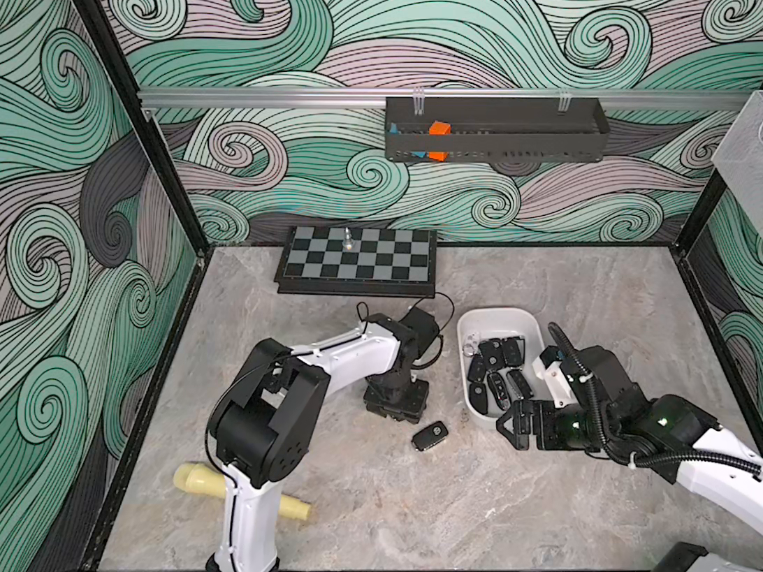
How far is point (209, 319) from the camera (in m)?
1.097
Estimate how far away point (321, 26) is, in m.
0.889
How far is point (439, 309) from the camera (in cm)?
111.8
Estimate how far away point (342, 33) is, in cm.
89.6
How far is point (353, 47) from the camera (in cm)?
92.8
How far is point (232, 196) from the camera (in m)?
1.170
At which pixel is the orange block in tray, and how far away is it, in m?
(437, 128), 0.880 m
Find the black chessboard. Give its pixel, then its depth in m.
(315, 260), 1.168 m
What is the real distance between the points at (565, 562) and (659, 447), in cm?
37.1
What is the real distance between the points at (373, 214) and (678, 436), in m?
0.844
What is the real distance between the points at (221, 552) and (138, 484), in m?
0.334
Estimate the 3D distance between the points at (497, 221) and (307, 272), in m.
0.467
